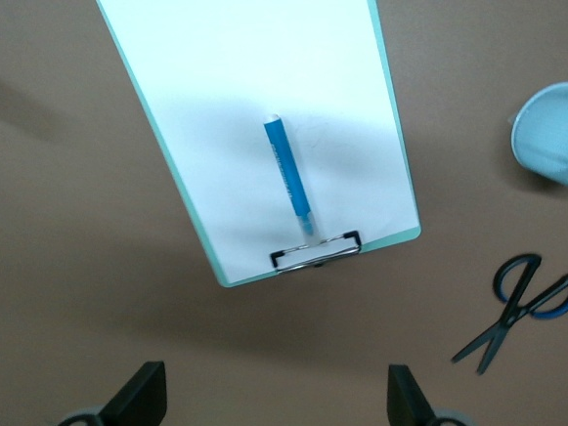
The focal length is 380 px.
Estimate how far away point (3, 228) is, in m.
0.40
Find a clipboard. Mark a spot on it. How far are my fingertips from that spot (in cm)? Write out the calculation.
Where the fingertips would meet: at (280, 373), depth ≈ 16.4 cm
Clipboard: at (215, 78), depth ≈ 33.7 cm
Ahead = object depth - fingertip depth = 33.7 - 16.4 = 17.3 cm
Right of the fingertips ≈ -6.9 cm
Down from the fingertips ≈ -20.1 cm
Total distance = √(ahead² + right² + down²) = √(17.3² + (-6.9)² + (-20.1)²) = 27.4 cm
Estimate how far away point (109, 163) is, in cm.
36.9
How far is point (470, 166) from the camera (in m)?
0.37
